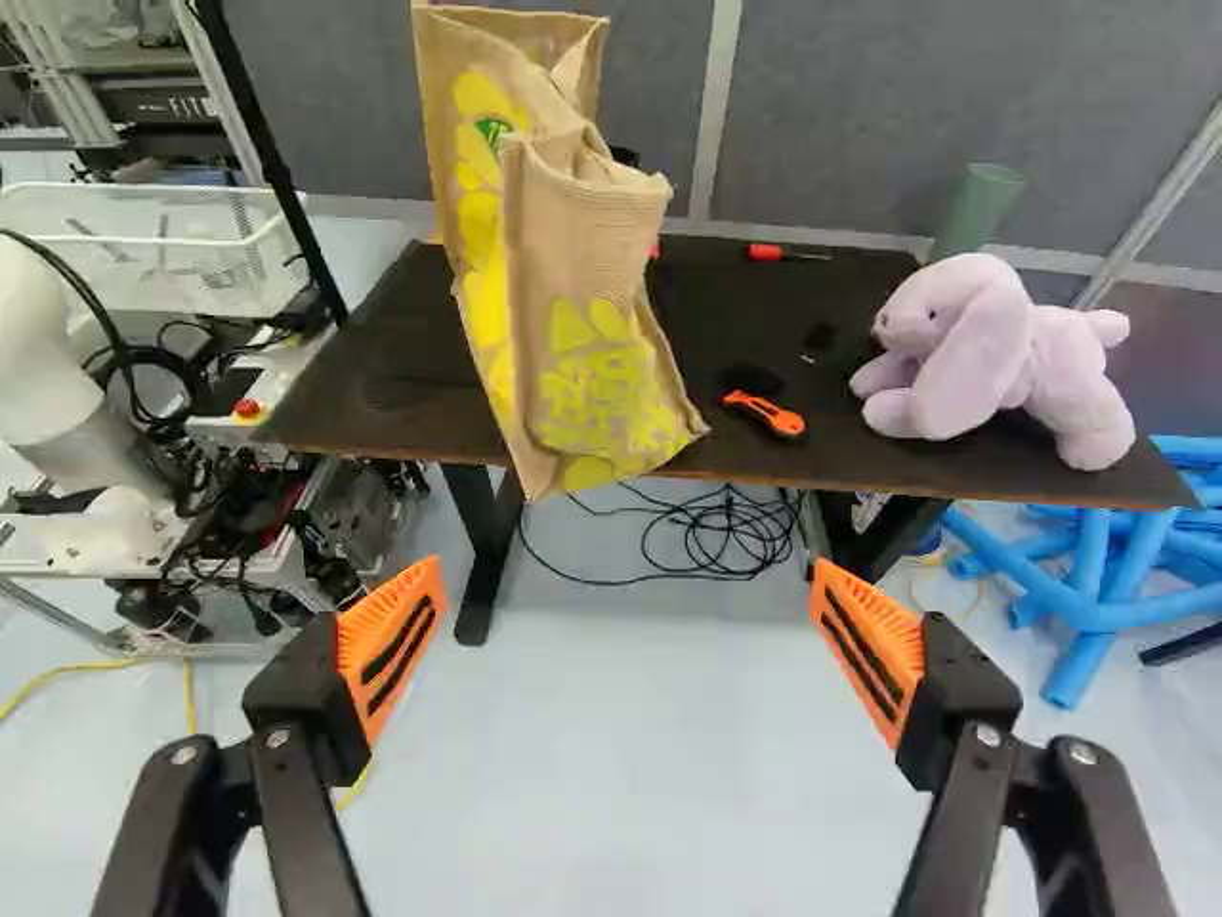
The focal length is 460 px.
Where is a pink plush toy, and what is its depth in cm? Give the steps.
Pixel: (993, 363)
Opposite edges: (874, 334), (1105, 374)
Apparent size = sqrt((1105 - 874)**2 + (374 - 334)**2) = 234 px
Real size ~ 24.0 cm
Distance from the camera = focal length * real size / apparent size = 460 * 24.0 / 234 = 47.2 cm
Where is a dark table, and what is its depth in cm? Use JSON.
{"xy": [382, 373], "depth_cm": 58.7}
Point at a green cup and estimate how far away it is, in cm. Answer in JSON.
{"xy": [978, 209], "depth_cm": 80.7}
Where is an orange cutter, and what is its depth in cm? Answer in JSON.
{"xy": [766, 415], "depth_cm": 54.1}
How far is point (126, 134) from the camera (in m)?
2.30
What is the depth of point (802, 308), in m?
0.74
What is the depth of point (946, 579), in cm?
111.6
